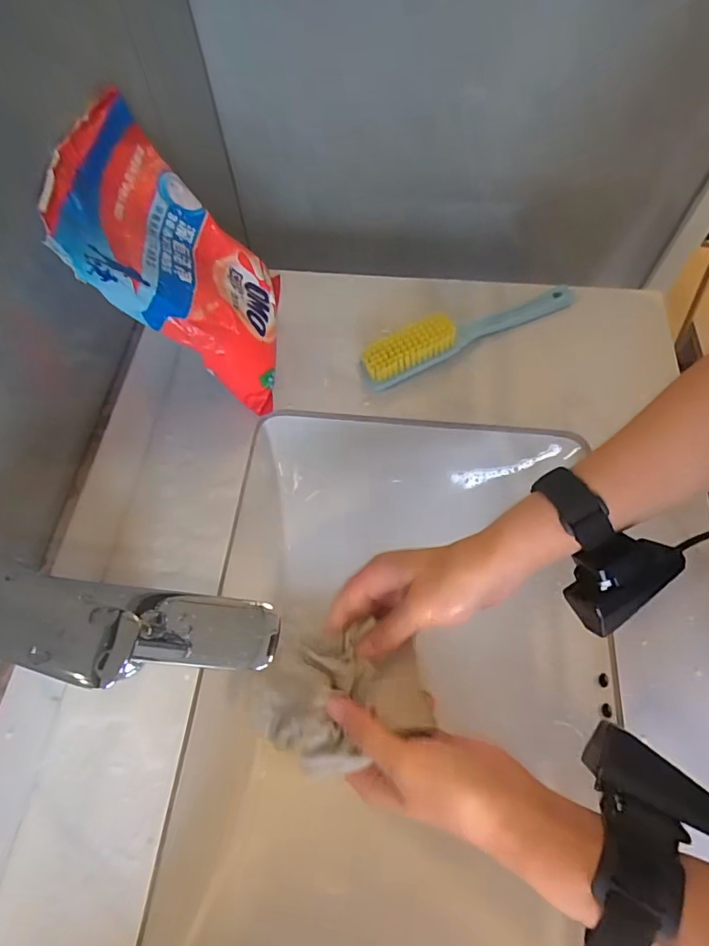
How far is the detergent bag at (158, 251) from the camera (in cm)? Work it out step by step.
Edges: (54, 151), (272, 405)
Real size across the view: about 27.9 cm
Size in pixels = sqrt((272 - 54)^2 + (405 - 151)^2) = 335 px
Focal length: about 500 px
Depth = focal length * real size / size in pixels = 500 * 27.9 / 335 = 41.6 cm
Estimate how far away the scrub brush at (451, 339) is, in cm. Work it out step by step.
Edges: (364, 379), (565, 286)
Real size across the view: about 21.8 cm
Size in pixels = sqrt((565 - 364)^2 + (379 - 286)^2) = 221 px
Depth = focal length * real size / size in pixels = 500 * 21.8 / 221 = 49.3 cm
